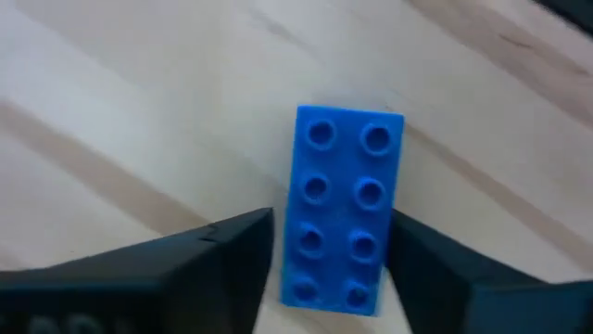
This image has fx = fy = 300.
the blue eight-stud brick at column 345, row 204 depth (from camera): 3.4 inches
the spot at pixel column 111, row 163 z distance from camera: 4.5 inches
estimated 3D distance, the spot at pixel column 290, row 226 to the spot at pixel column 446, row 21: 3.3 inches
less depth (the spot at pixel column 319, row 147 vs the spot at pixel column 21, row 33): the spot at pixel column 319, row 147
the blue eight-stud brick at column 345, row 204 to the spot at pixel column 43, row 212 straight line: 4.8 inches
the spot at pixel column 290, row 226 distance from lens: 3.5 inches
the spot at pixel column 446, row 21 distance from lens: 3.9 inches
